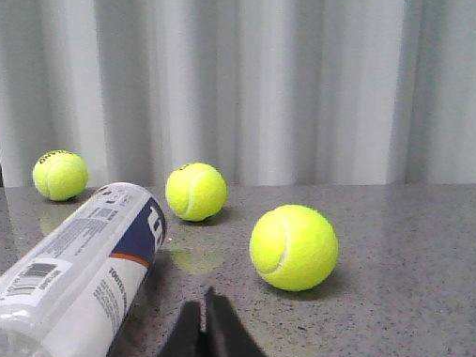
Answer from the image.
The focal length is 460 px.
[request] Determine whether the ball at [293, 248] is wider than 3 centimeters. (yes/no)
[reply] Yes.
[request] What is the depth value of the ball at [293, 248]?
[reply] Around 13.1 inches.
